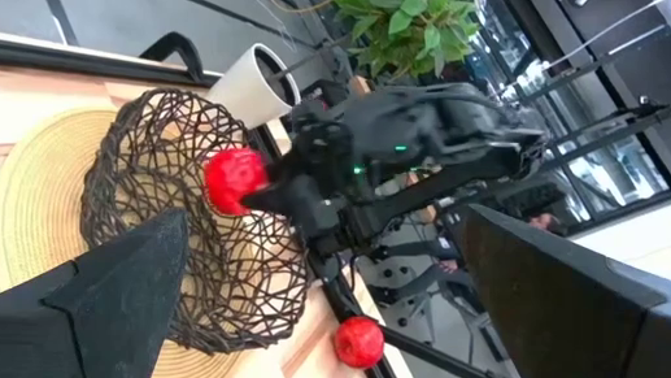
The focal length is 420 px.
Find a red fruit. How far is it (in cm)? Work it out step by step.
Position in the image: (357, 340)
Edge pixels: (335, 342), (383, 342)
Size in pixels = 383 − 335 = 48 px
True size ≈ 8.0 cm
Depth = focal length × true size / size in pixels = 420 × 8.0 / 48 = 70.0 cm
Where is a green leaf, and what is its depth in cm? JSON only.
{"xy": [401, 18], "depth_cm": 54.6}
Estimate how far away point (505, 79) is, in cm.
445.7
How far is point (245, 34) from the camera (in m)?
3.721
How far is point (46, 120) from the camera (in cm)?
47.0
